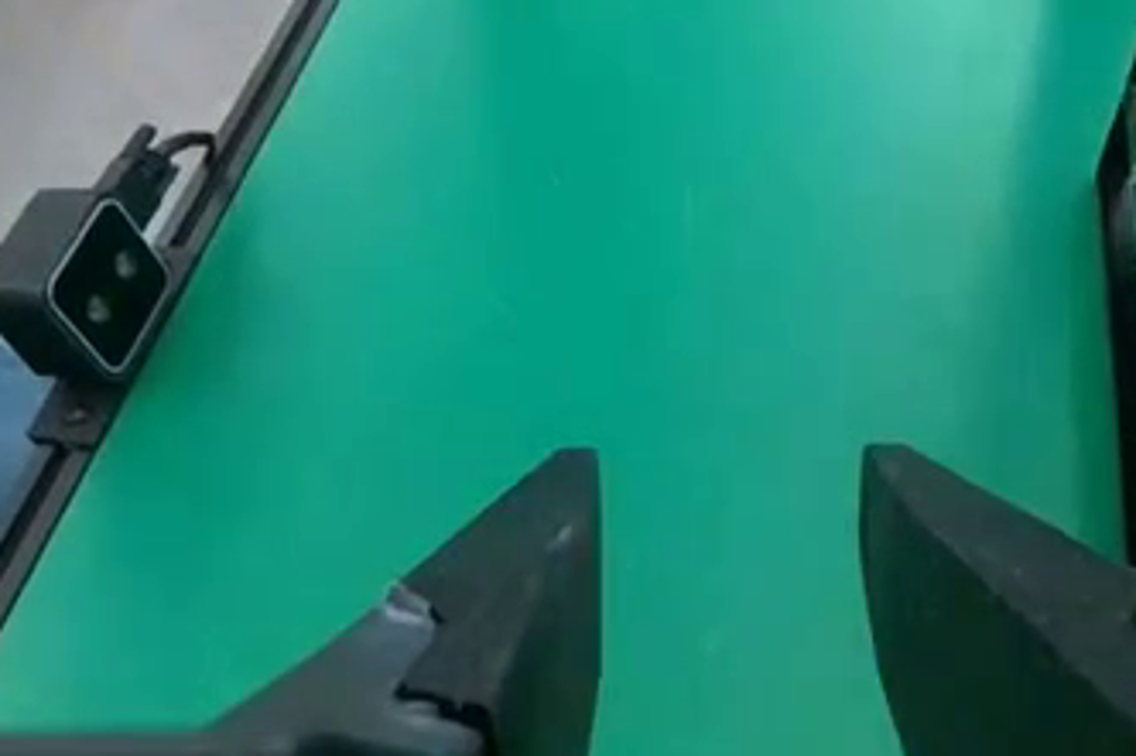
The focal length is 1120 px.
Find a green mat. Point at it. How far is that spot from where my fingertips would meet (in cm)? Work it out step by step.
Where the fingertips would meet: pixel (731, 495), depth ≈ 10.9 cm
Green mat: pixel (798, 138), depth ≈ 41.5 cm
Forward = object depth - fingertip depth = 41.5 - 10.9 = 30.6 cm
Right of the fingertips ≈ 5.5 cm
Down from the fingertips ≈ -8.1 cm
Distance = sqrt(forward^2 + right^2 + down^2) = sqrt(30.6^2 + 5.5^2 + (-8.1)^2) = 32.1 cm
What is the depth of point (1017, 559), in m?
0.077
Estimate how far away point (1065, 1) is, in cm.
45.0
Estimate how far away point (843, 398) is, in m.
0.339
